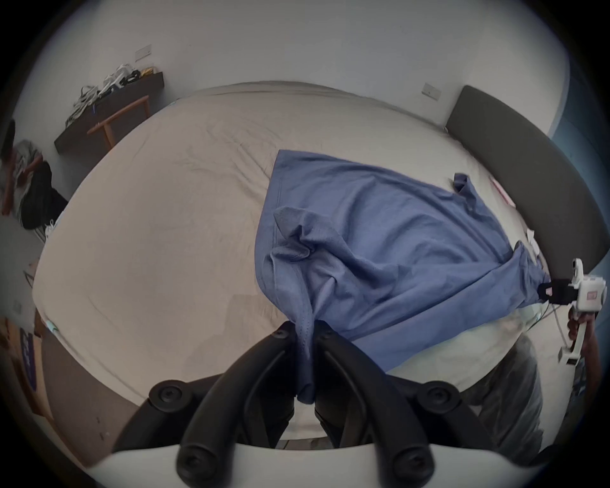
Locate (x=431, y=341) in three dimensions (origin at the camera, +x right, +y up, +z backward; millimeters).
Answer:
(157, -120, -166)

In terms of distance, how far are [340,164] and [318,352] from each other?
32.4cm

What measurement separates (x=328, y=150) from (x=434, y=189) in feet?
0.875

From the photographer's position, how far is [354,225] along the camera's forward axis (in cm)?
24.4

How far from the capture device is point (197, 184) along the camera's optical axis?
10.49 inches

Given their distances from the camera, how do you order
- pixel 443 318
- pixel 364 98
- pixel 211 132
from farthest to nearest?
1. pixel 364 98
2. pixel 211 132
3. pixel 443 318

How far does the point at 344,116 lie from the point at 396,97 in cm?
88.0

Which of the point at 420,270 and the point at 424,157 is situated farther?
the point at 424,157

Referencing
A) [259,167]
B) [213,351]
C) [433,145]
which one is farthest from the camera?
[433,145]

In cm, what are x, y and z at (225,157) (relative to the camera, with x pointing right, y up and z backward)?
(-16.1, 17.7, -31.5)

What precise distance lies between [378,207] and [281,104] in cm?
60.1

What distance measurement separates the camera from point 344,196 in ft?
0.896

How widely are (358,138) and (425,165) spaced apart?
22.1 cm

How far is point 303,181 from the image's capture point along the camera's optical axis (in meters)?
0.282

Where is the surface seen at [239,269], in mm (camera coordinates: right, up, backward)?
(-76, -28, -198)

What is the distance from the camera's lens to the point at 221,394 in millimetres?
42

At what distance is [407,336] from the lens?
16.2cm

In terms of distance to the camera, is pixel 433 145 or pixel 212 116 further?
pixel 433 145

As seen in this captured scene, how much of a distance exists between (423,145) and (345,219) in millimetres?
625

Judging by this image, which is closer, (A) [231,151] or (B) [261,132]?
(A) [231,151]

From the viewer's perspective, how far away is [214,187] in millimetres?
265

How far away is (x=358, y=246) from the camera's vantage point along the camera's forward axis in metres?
0.223

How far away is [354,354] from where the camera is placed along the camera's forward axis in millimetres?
68
